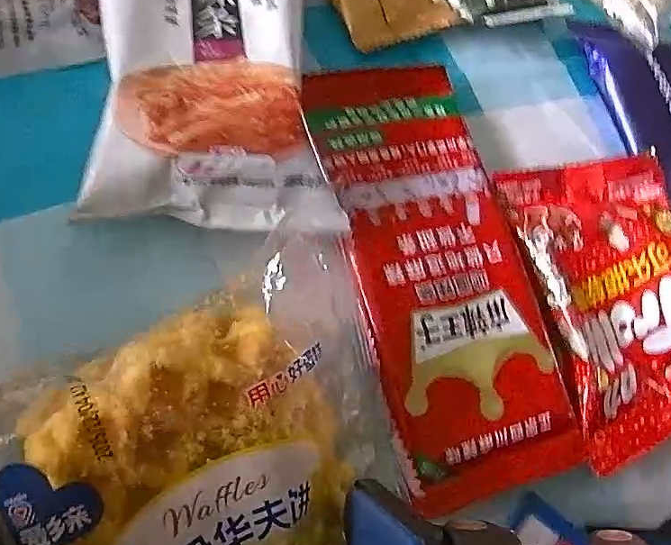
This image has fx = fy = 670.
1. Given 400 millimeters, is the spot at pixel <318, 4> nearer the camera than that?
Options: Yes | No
Yes
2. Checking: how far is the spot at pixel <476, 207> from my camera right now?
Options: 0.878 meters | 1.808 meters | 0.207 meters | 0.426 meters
0.207 meters
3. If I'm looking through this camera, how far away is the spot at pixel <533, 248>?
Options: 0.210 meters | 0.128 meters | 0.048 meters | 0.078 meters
0.210 meters
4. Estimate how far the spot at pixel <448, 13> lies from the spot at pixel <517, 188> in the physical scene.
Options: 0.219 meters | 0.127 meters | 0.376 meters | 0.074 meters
0.074 meters
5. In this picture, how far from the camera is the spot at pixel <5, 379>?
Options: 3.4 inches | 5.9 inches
5.9 inches
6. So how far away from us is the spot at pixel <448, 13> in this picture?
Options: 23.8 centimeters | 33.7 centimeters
23.8 centimeters
